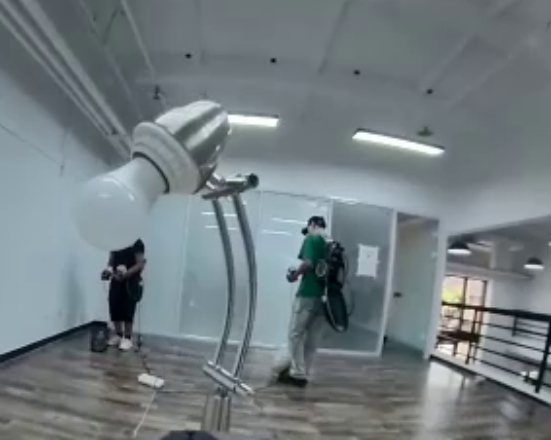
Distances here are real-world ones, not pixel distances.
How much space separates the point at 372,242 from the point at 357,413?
9.902 feet

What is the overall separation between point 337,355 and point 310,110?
3717 mm

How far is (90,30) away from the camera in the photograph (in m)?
2.867

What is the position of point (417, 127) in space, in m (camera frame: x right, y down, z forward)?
(2.289, -1.503, 4.813)

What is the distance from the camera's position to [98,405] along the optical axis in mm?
1512

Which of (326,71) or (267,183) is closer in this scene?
(326,71)

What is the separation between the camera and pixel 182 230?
433.0 cm

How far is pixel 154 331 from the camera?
3.930 m

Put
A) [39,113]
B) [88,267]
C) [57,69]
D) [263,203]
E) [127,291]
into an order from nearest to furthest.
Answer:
[57,69] → [39,113] → [127,291] → [88,267] → [263,203]

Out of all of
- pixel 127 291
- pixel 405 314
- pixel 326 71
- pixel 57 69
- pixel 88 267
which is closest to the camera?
pixel 57 69

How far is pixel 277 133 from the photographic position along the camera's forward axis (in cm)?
486.5

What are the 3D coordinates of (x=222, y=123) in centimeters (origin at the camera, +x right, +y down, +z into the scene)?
(-3.6, -7.3, 21.9)

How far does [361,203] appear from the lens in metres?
4.896

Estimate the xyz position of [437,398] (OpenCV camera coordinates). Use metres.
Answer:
(1.869, 1.786, 2.799)

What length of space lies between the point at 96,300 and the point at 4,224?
2.292 m

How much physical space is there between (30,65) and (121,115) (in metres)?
1.959

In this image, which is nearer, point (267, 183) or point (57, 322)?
point (57, 322)

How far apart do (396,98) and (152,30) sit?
3227 millimetres

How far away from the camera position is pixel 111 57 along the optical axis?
116.36 inches

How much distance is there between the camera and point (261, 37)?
3.482 metres

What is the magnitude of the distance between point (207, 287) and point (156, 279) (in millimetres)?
795

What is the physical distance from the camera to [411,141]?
387.1 cm

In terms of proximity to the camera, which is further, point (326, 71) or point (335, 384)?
point (326, 71)
